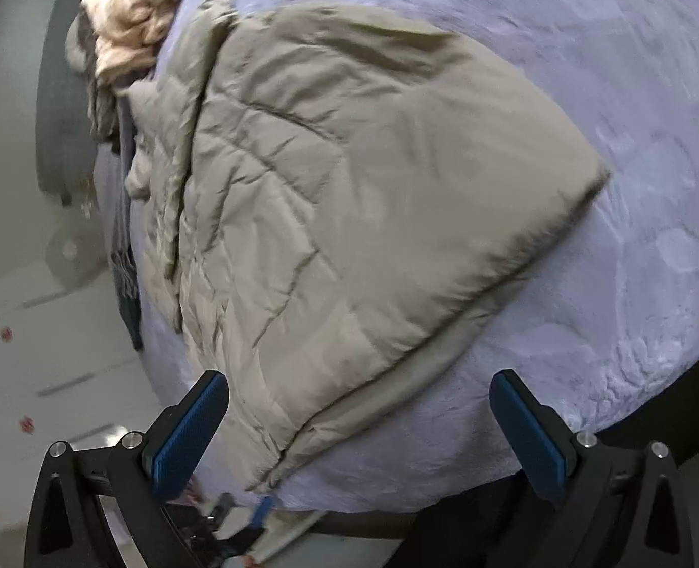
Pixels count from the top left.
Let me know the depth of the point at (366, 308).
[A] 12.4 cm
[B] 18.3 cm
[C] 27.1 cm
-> A
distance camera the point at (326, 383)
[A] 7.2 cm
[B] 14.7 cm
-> B
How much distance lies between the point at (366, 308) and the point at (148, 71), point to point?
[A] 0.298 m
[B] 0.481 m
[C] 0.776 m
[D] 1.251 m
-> C
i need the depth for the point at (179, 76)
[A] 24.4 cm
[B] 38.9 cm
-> A
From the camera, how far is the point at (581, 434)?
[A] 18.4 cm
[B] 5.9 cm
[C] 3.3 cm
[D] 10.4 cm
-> B
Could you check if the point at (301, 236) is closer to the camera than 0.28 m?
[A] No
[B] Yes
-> B
